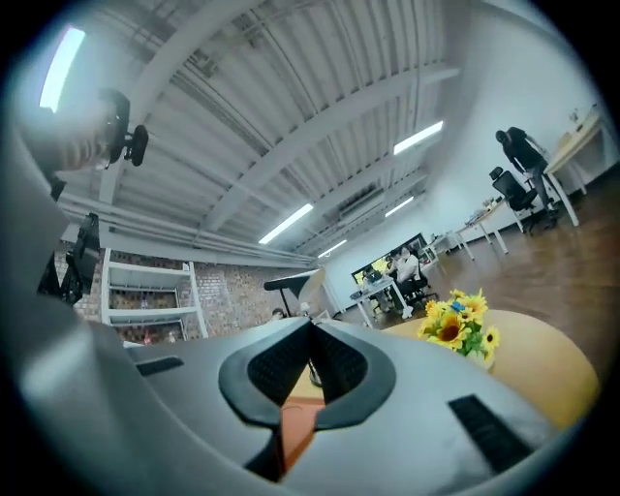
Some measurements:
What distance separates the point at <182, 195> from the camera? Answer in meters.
Around 1.675 meters

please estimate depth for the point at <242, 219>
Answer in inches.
Around 105.9 inches

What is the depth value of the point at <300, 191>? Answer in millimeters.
Around 2786 millimeters

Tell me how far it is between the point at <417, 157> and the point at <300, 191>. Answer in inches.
Around 133.0 inches

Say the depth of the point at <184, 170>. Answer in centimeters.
Around 140.8 centimeters

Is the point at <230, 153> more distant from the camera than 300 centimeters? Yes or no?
No

